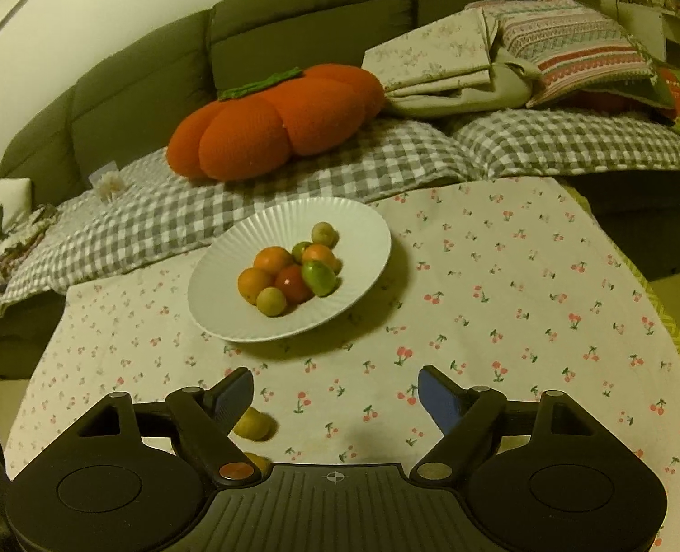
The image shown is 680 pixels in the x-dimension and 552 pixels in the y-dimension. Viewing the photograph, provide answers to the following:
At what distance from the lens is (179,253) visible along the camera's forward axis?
17.66 inches

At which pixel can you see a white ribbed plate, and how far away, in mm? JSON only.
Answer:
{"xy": [227, 305], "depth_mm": 321}

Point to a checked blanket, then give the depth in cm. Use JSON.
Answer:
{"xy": [290, 178], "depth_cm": 45.0}

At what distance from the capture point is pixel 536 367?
0.22 meters

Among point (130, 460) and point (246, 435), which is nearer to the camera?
point (130, 460)

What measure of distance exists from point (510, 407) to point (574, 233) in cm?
31.1

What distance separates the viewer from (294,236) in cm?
39.1

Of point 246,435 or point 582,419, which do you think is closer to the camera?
point 582,419

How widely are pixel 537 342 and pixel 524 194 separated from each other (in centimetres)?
20.9

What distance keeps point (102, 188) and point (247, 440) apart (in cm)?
65.2

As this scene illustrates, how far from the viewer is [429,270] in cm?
32.3

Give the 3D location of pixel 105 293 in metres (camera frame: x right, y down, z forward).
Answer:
(-0.376, 0.024, 0.446)

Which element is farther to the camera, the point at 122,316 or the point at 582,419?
the point at 122,316

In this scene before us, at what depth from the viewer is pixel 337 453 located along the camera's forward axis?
209mm

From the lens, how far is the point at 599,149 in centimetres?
38.3

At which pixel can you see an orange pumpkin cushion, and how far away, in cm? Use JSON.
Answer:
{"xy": [276, 123], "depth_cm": 39.7}

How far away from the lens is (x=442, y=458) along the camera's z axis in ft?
0.20

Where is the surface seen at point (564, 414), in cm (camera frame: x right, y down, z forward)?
(6.2, 3.7, 7.1)

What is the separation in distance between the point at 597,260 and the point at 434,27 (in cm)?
57.1

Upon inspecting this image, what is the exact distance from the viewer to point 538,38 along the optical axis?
416mm
